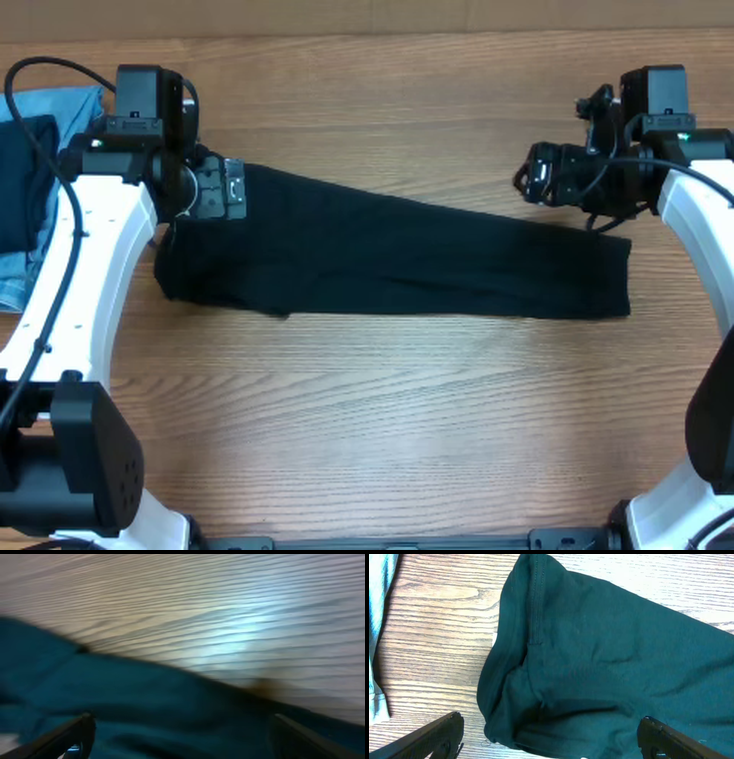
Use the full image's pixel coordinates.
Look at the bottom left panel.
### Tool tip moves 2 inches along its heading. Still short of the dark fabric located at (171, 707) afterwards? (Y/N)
Y

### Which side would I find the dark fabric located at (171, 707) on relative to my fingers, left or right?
Left

